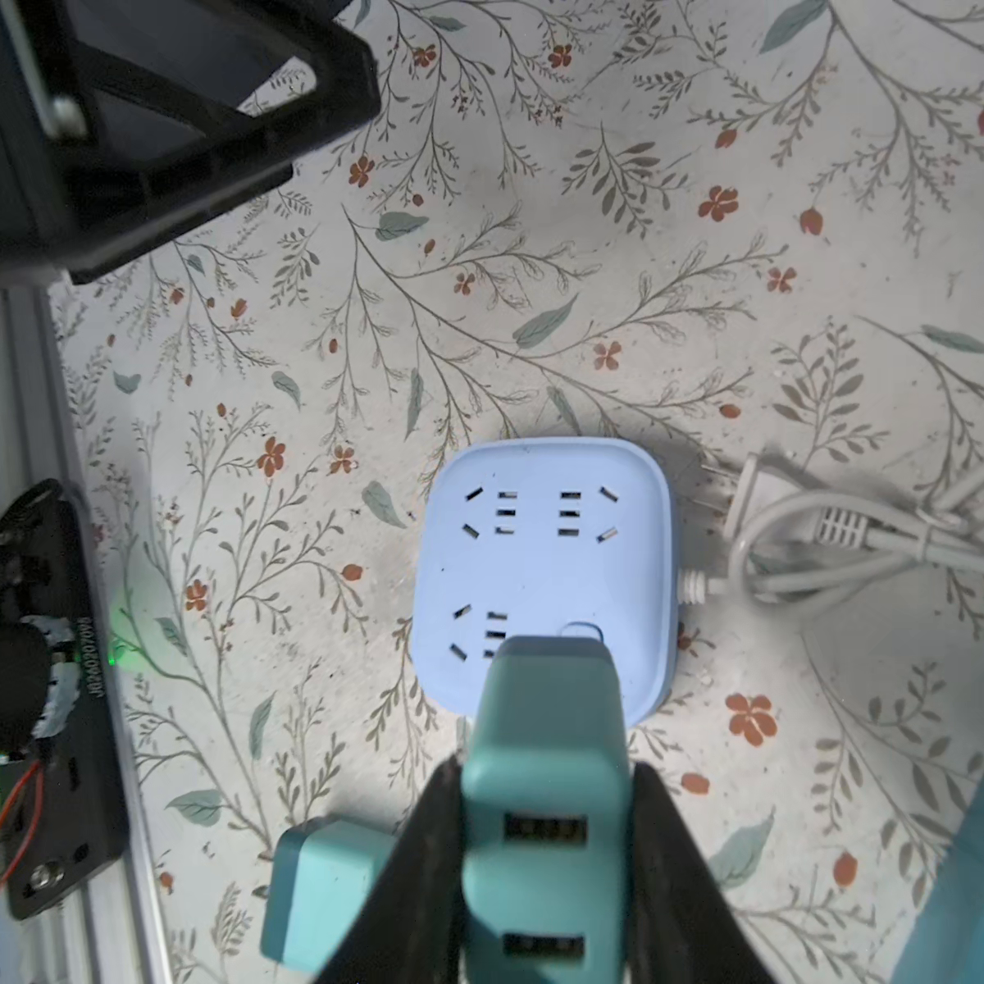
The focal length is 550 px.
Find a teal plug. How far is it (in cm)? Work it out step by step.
Position in the image: (539, 724)
Edges: (462, 810), (630, 810)
Span in the image = 630 - 462 = 168 px
Actual span ≈ 2.4 cm
Distance = focal length * actual span / span in the image = 550 * 2.4 / 168 = 7.9 cm
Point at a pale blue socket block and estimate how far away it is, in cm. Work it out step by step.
Position in the image: (545, 546)
Edges: (416, 568), (676, 587)
Span in the image = sqrt((676 - 416)^2 + (587 - 568)^2) = 261 px
Actual span ≈ 10.0 cm
Distance = focal length * actual span / span in the image = 550 * 10.0 / 261 = 21.1 cm
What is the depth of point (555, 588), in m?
0.198
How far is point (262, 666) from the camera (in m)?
0.265
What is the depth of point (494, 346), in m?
0.265
